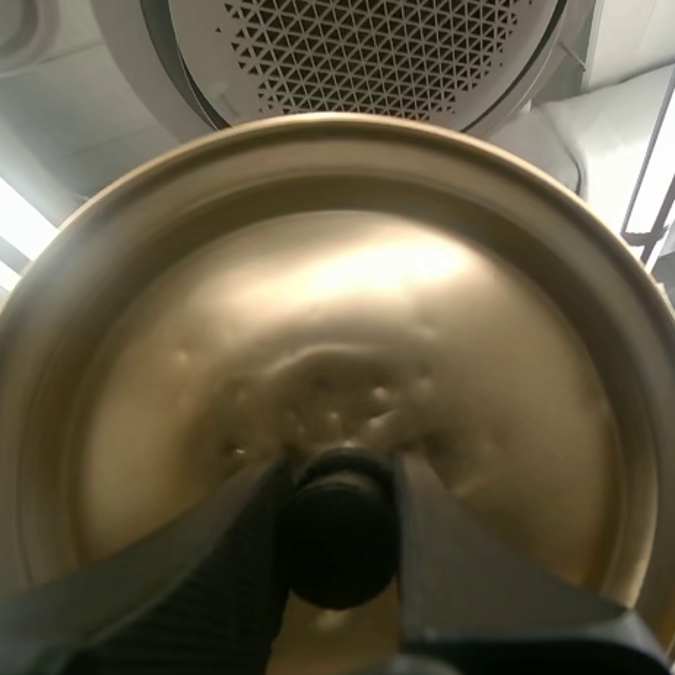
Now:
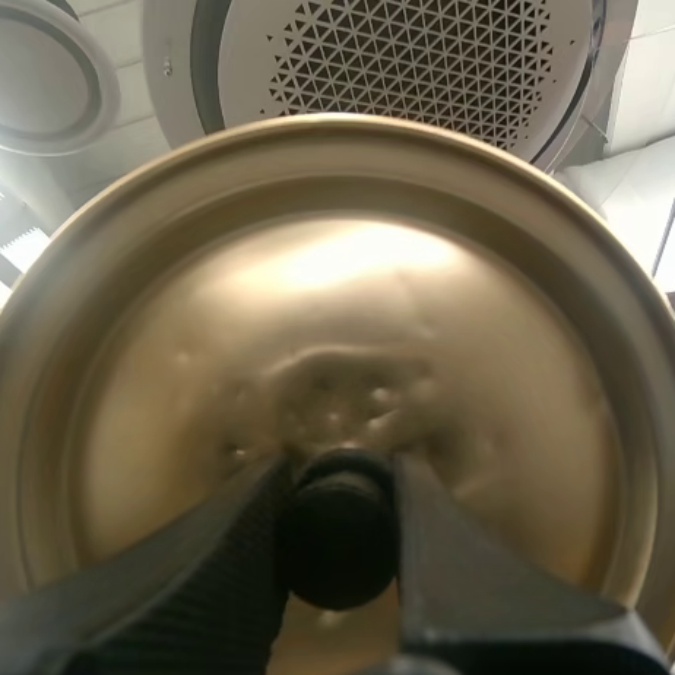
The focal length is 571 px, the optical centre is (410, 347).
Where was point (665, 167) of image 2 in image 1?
[643, 104]
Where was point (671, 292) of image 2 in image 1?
[646, 234]
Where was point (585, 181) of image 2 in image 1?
[561, 117]
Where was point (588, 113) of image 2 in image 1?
[565, 39]
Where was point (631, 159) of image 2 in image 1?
[609, 95]
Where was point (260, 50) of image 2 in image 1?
out of view
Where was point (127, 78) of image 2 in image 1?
out of view
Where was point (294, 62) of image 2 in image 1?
out of view
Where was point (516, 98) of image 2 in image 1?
[489, 21]
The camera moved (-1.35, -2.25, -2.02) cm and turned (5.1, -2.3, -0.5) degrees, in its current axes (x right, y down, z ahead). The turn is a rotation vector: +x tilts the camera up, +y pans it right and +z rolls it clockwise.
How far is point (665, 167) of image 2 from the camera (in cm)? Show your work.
In image 1: (643, 104)
Lens distortion: small
Corrected for the turn = (643, 104) rotated by (-5.1, 2.3, 0.5) degrees = (664, 161)
Shift in y = 161 - 167 = -6 px, too small to triangulate
Depth ≈ 220.9 cm
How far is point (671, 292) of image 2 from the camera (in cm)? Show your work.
In image 1: (646, 234)
Lens distortion: small
Corrected for the turn = (646, 234) rotated by (-5.1, 2.3, 0.5) degrees = (671, 287)
Shift in y = 287 - 292 = -5 px, too small to triangulate
Depth ≈ 223.9 cm
